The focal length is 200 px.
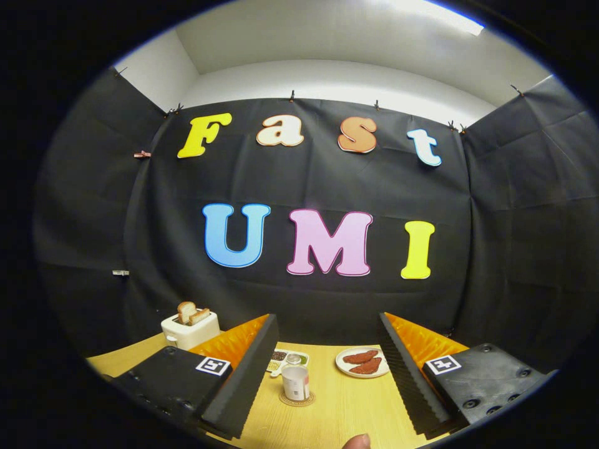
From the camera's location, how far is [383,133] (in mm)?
901

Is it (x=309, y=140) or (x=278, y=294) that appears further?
(x=309, y=140)

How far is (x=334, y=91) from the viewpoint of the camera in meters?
1.05

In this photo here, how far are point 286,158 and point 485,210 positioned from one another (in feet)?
3.39

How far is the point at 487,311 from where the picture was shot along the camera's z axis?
55.5cm

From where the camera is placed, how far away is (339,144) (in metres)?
0.90

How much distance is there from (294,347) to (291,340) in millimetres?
125

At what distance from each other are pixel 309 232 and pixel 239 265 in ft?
1.12

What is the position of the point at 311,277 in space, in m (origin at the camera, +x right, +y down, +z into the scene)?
(0.043, 0.244, 0.803)

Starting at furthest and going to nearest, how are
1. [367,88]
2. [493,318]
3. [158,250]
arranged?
[367,88]
[158,250]
[493,318]

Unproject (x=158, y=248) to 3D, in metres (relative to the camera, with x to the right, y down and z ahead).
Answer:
(-0.747, 0.129, 0.878)

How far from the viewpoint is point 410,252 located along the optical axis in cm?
78.8

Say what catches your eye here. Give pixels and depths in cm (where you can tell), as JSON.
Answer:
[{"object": "white plate", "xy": [363, 362], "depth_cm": 50.0}, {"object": "round woven coaster", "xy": [297, 399]}, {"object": "wooden table", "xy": [351, 405]}, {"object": "cream toaster", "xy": [189, 329], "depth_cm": 45.6}, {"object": "small divided tray", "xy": [282, 357]}]

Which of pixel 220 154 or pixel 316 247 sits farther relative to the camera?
pixel 220 154

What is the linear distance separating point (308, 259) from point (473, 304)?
0.87 meters

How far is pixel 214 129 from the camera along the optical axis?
96.4 cm

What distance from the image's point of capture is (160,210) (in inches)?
35.81

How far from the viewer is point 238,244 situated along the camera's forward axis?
848 mm
